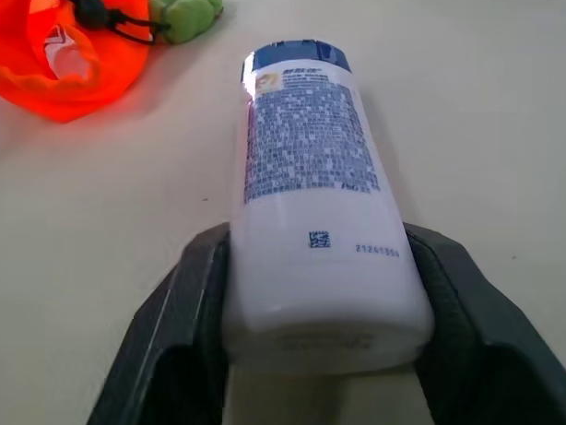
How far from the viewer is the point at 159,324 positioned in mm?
60

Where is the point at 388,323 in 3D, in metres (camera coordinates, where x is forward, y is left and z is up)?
(0.065, -0.019, -0.020)

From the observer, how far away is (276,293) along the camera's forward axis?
0.07 metres

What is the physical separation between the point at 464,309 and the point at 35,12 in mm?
235

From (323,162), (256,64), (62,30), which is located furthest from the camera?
(62,30)

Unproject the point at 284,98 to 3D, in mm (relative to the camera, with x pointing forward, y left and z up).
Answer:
(110, 0, 34)

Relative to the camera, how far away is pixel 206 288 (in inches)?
2.64

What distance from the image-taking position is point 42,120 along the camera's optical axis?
0.630ft

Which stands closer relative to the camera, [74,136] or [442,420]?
[442,420]

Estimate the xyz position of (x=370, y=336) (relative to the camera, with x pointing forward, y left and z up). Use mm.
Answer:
(67, -16, -23)

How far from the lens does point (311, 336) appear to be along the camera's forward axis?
0.07m

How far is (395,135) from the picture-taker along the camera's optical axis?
0.444ft

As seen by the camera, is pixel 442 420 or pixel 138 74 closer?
pixel 442 420

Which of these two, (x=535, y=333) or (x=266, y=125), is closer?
(x=535, y=333)

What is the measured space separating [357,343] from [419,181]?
0.221 feet

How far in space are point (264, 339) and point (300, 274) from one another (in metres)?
0.01

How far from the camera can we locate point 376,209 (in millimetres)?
78

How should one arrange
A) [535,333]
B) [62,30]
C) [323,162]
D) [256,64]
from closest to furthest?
[535,333], [323,162], [256,64], [62,30]

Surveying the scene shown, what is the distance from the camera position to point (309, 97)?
10.9 cm

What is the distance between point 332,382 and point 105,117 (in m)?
0.17

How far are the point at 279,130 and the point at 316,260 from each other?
0.138 ft

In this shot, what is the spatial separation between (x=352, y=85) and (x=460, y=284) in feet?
0.27

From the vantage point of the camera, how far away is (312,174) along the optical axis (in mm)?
83
